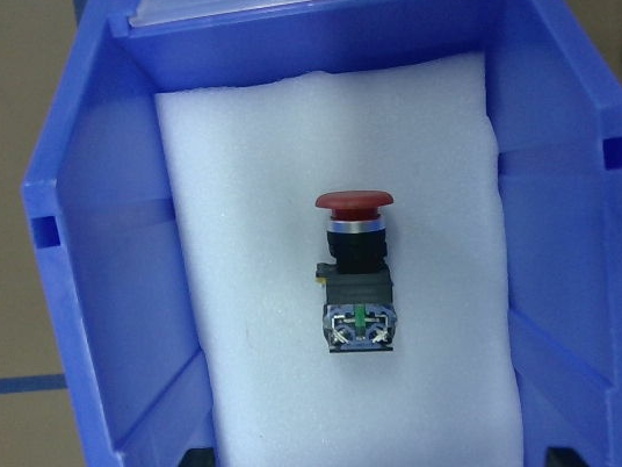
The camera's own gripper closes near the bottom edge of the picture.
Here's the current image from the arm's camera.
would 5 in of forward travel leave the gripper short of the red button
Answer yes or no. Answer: no
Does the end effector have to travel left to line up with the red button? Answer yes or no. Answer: yes
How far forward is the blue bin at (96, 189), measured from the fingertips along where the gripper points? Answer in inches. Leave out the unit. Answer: 2.3
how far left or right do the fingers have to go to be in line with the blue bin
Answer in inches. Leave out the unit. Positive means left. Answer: 4.3
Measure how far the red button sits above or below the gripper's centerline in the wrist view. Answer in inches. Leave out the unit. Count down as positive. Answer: -2.9
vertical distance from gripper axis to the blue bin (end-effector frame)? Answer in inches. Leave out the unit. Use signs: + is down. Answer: -3.2
